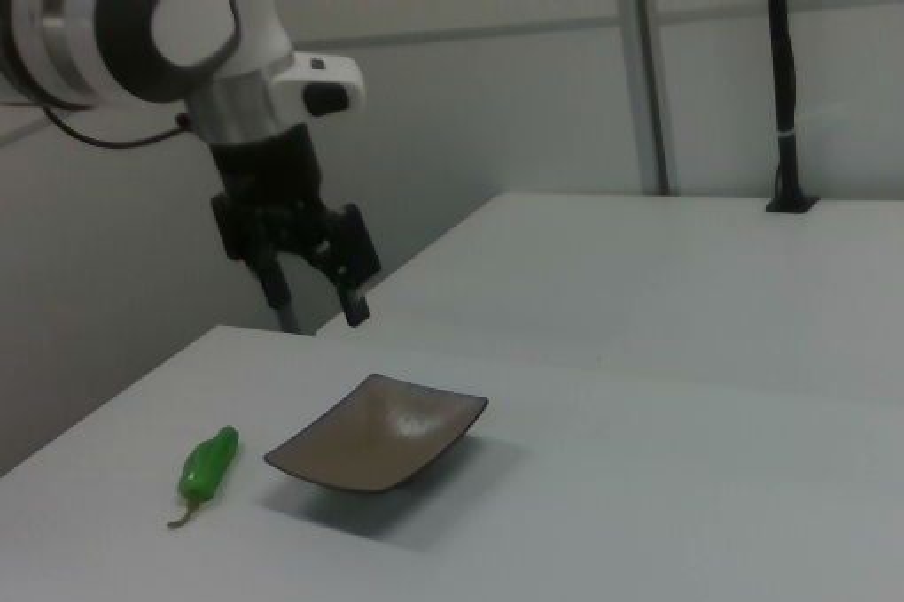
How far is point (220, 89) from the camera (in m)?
0.76
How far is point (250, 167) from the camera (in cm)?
80.6
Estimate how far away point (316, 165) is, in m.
0.84
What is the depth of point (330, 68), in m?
0.81
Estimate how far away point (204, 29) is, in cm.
69.5
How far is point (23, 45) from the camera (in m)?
0.68
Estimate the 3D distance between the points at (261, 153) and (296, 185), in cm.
3.7
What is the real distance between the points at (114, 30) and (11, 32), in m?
0.08
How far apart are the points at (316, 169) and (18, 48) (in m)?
0.22
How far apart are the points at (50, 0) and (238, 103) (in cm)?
13.9
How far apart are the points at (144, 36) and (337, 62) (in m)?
0.18
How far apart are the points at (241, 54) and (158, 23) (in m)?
0.09
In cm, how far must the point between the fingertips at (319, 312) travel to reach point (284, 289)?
4.6
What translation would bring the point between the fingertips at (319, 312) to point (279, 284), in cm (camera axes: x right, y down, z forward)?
-3.8, -2.6, 1.2
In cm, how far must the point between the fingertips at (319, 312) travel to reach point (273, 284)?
4.9
